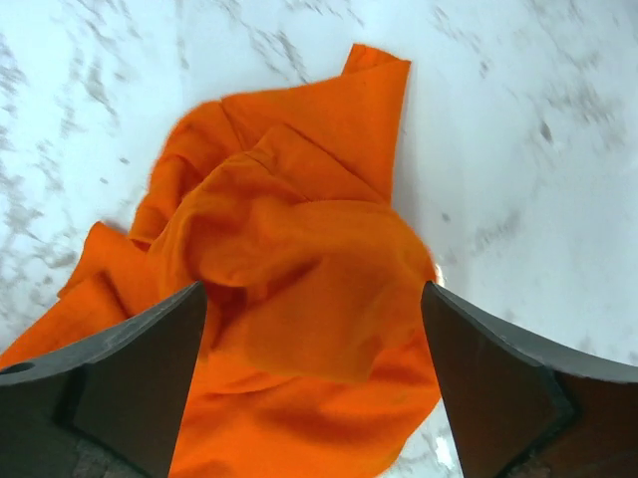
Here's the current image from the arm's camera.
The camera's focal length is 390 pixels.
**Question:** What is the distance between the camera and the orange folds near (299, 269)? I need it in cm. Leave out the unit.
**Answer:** 23.0

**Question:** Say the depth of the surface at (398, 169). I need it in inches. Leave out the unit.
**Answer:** 10.1

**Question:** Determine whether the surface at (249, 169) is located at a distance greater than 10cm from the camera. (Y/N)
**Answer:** Y.

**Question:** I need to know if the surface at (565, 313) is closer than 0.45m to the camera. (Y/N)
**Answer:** Y.

